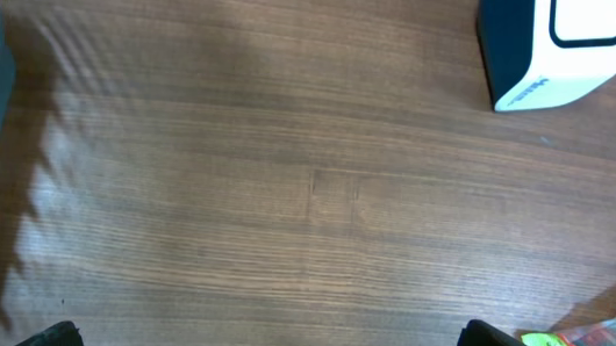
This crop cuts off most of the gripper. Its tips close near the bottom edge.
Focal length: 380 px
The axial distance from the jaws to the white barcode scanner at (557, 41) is 0.230 meters.
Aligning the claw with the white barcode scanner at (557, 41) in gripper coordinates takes 0.208 meters right and 0.062 meters up.
